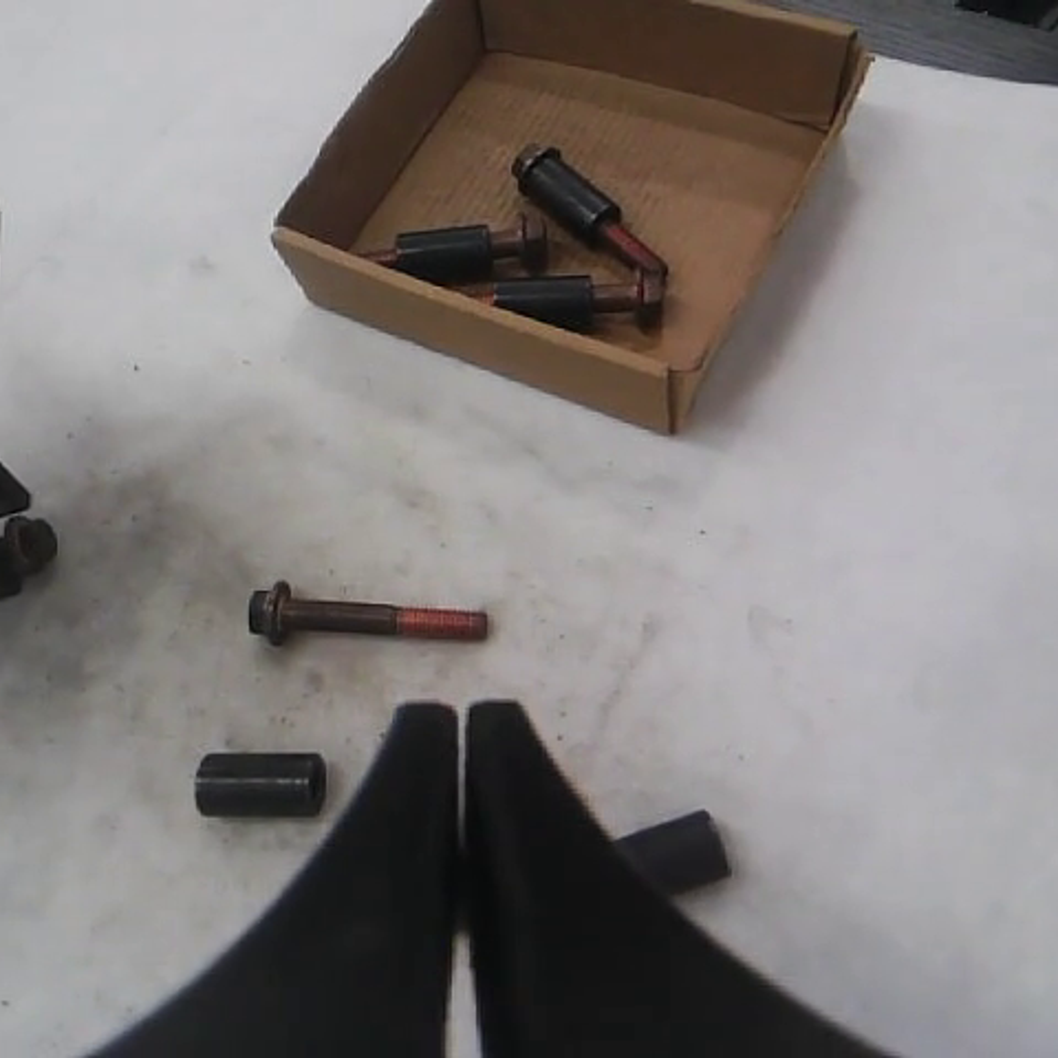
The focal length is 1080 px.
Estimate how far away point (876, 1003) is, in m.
0.274
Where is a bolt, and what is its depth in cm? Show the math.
Position in the image: (278, 616)
Opposite edges: (249, 613), (450, 609)
Apparent span = √((450 − 249)² + (613 − 609)²) = 201 px
Real span ≈ 6.3 cm
Depth = focal length × real span ÷ apparent span = 1080 × 6.3 ÷ 201 = 33.9 cm
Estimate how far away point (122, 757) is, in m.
0.337
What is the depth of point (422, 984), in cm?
6.7
